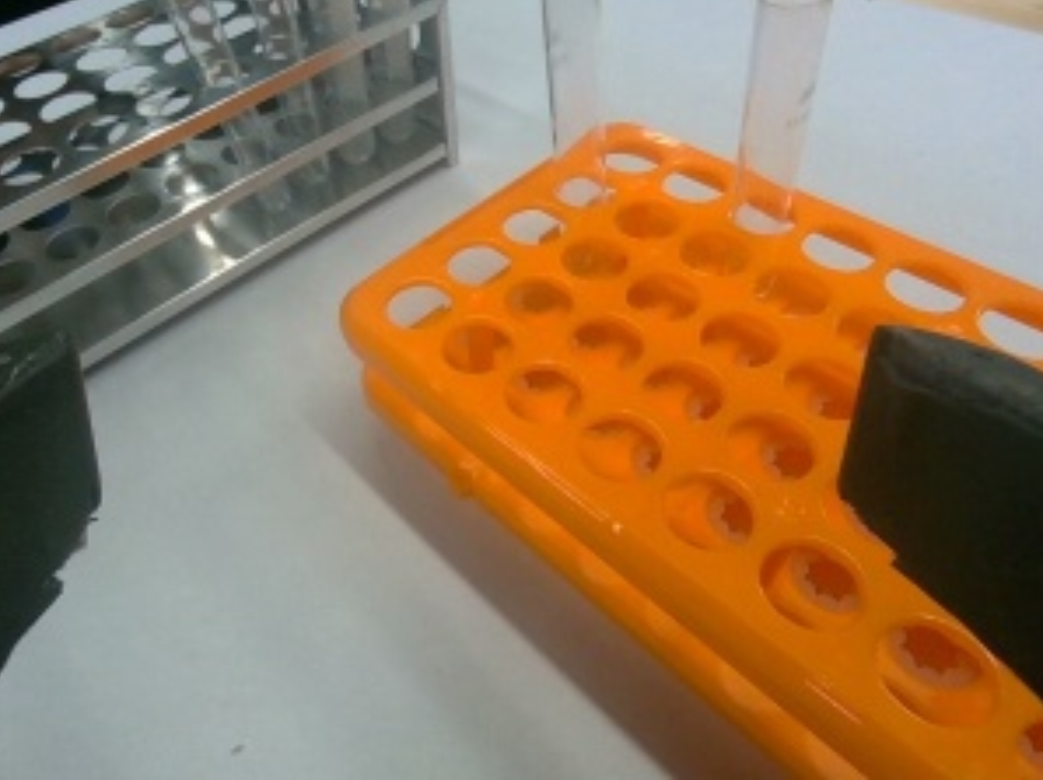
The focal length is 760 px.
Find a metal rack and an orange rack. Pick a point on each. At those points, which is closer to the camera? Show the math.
Metal rack: pixel (40, 201), depth ~ 22.1 cm
Orange rack: pixel (610, 348), depth ~ 19.0 cm
Compare the depths: 19.0 < 22.1
Closer to the camera: orange rack
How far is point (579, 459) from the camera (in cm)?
16.5
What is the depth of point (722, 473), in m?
0.159
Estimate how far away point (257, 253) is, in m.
0.286
